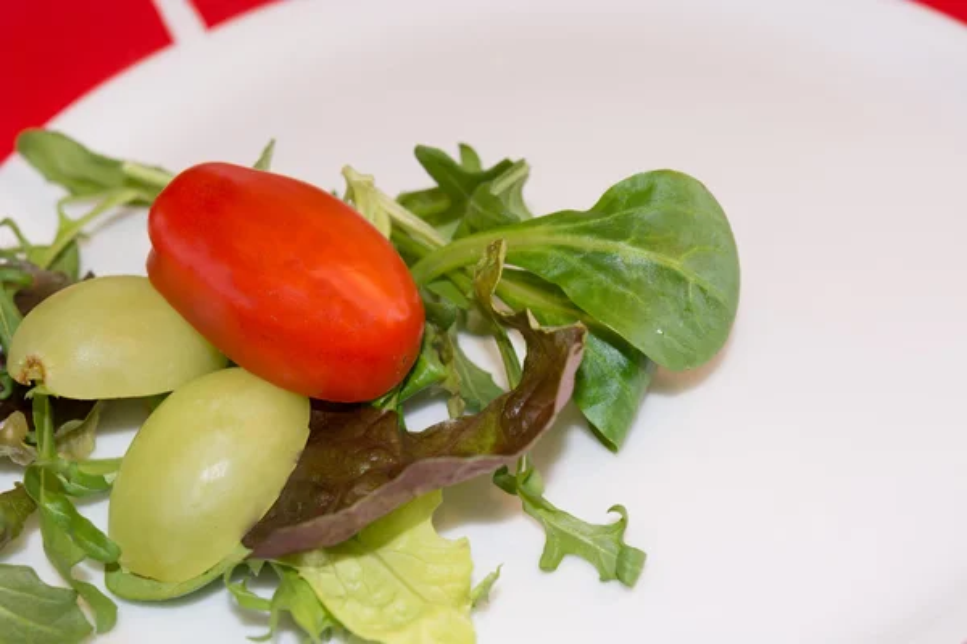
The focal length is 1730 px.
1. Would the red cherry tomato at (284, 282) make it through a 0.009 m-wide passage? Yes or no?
No
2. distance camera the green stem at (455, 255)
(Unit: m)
0.221 m
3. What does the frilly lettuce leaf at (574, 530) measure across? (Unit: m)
0.011 m
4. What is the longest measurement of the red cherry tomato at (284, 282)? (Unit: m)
0.036 m
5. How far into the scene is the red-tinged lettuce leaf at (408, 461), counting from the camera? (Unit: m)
0.201 m
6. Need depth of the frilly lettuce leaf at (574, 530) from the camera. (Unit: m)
0.201 m
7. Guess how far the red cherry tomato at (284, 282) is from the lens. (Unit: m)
0.202 m
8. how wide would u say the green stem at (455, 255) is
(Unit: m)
0.004 m
